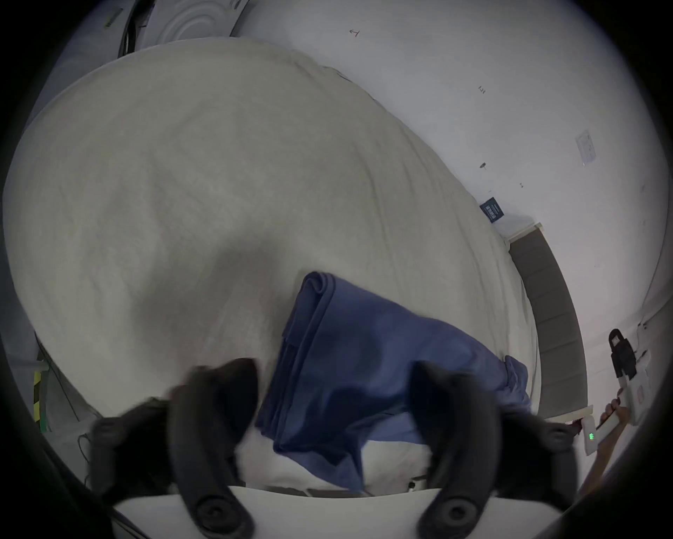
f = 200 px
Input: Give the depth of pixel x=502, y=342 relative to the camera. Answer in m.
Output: 0.374 m
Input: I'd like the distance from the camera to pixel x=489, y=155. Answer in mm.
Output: 771 mm
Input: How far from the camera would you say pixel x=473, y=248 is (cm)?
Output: 44.0 cm
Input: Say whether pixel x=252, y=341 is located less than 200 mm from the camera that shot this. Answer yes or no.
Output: yes
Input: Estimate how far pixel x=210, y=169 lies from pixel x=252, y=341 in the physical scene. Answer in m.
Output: 0.146 m
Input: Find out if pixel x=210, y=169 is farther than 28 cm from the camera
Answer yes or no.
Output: no
